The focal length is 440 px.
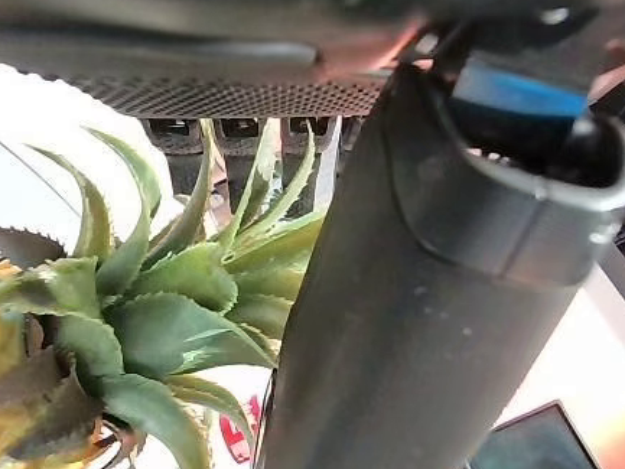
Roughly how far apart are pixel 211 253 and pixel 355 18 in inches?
2.44

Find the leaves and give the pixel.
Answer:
(169, 310)

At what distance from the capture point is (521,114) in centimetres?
5.5

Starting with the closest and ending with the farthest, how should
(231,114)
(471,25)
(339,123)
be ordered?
(471,25) → (231,114) → (339,123)

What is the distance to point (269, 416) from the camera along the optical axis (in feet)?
0.284

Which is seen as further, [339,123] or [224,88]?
[339,123]

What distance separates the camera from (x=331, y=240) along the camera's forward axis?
0.066 m

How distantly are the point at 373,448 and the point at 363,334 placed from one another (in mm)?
23

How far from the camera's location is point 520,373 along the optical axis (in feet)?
0.214

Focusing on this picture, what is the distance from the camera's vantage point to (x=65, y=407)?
0.301ft

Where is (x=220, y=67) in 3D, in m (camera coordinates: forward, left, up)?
(0.058, 0.013, 0.023)

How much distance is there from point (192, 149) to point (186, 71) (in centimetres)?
7.2

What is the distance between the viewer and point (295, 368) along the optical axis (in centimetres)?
7.5

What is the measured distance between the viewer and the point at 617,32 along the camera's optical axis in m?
0.053

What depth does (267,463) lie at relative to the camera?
0.278 ft

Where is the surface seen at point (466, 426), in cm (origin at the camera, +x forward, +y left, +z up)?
(7.0, -2.4, -3.0)

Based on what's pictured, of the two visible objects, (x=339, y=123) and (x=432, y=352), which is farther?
(x=339, y=123)
